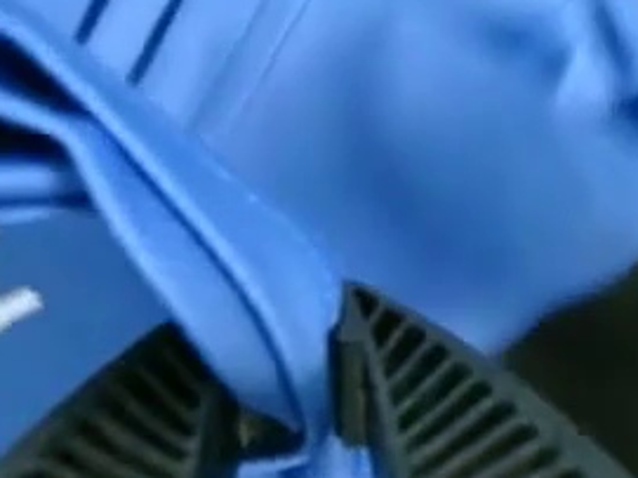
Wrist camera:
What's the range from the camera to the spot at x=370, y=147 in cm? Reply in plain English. The distance from the camera to the spot at x=370, y=147 is 19.6 cm.
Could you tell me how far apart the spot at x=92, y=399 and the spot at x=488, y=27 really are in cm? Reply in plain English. The straight-line distance between the spot at x=92, y=399 and the spot at x=488, y=27 is 11.0 cm.
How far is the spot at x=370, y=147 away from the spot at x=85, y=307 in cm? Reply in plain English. The spot at x=85, y=307 lies at a distance from the spot at x=370, y=147 of about 6.1 cm.
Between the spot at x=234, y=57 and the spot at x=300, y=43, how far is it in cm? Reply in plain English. The direct distance between the spot at x=300, y=43 and the spot at x=234, y=57 works out to 1.3 cm.
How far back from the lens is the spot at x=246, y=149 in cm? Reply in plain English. Relative to the camera, the spot at x=246, y=149 sits at a depth of 20.2 cm.
